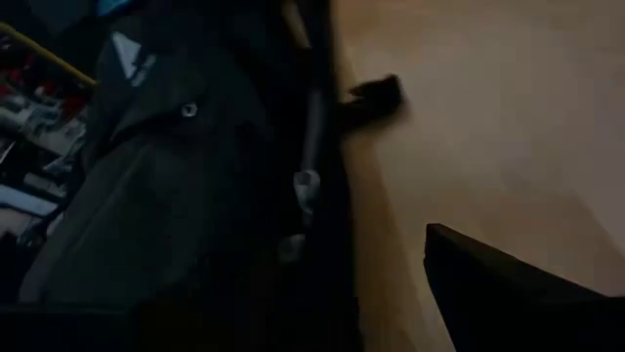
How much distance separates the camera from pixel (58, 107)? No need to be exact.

Approximately 398 centimeters

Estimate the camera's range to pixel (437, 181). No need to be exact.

Approximately 19 centimeters

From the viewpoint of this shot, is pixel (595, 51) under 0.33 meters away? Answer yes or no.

Yes

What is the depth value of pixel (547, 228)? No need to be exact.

Approximately 15 centimeters

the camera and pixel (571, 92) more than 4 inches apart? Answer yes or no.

Yes

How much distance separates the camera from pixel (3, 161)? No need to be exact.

Approximately 260 centimeters

